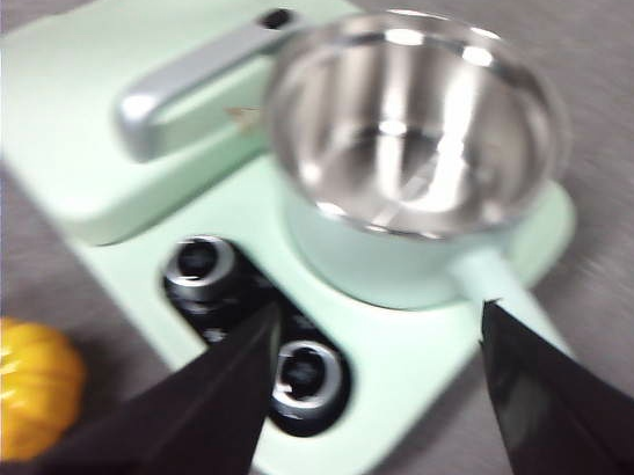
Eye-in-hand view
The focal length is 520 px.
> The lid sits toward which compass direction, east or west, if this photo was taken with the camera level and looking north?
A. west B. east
A
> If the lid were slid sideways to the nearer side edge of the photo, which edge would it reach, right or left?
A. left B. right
A
